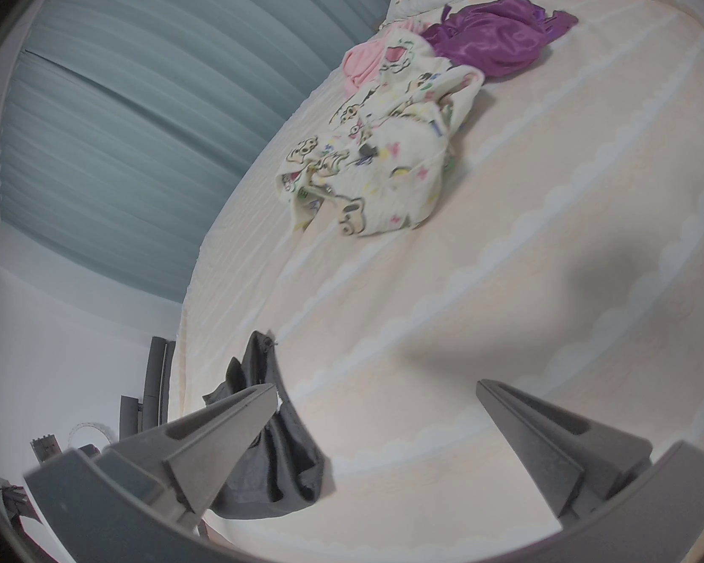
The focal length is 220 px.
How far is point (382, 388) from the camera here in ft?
0.484

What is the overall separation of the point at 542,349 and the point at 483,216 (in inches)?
3.72

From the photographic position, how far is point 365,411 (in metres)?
0.150

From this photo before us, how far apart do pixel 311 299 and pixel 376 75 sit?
1.082 ft

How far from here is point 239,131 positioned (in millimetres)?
1140

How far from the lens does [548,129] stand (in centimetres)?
11.0

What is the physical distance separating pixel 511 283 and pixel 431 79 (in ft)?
0.626

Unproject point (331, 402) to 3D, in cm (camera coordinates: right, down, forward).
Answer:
(-1.9, 10.3, 17.4)

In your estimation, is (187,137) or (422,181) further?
(187,137)

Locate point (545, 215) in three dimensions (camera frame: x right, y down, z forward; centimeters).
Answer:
(12.1, -4.1, 10.4)

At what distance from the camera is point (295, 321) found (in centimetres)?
24.6

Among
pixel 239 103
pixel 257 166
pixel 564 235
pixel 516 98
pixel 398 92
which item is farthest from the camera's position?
pixel 239 103

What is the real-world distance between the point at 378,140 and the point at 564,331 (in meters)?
0.165

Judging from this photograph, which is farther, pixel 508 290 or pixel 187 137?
pixel 187 137

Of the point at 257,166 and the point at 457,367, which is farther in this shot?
the point at 257,166

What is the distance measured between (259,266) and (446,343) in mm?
345

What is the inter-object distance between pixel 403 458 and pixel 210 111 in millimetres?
1690

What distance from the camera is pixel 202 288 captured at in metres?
0.757

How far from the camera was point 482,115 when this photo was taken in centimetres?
15.7

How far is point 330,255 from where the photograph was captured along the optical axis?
0.785 ft

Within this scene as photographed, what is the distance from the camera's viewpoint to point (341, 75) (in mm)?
629

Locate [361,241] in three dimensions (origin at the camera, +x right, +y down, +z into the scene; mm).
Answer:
(9, -38, 211)

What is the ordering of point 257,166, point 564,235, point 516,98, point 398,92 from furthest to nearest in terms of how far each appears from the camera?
point 257,166, point 398,92, point 516,98, point 564,235
